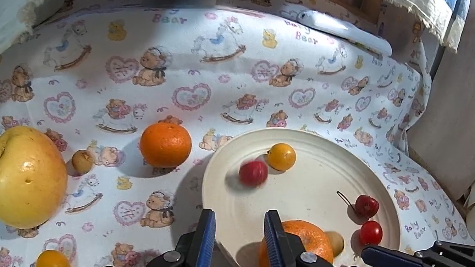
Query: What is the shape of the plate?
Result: The plate is round.
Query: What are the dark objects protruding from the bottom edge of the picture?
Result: Gripper fingers
Query: Would you mind estimating how wide the yellow tomato located at x=281, y=156 is? (Unit: millimeters) Don't use digits.
Result: twenty-nine millimetres
Query: Before I pick it up, is the blurred small red fruit located at x=253, y=172 wider than 40 millimetres?
Result: no
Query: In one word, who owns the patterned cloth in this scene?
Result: Unknown
